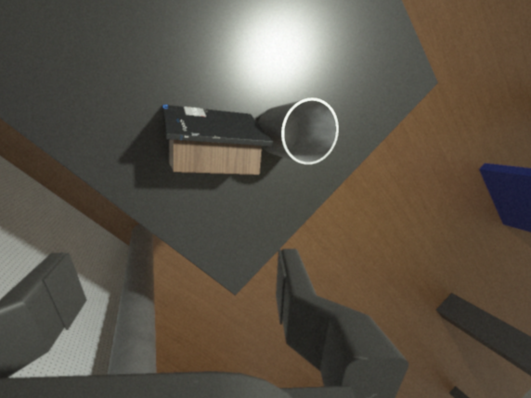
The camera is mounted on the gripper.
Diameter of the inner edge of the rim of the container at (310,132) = 0.07 meters
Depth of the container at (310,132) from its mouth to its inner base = 0.10 meters
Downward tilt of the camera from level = 65°
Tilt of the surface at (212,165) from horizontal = 0°
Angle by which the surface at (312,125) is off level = 88°
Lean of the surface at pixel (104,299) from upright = 0°
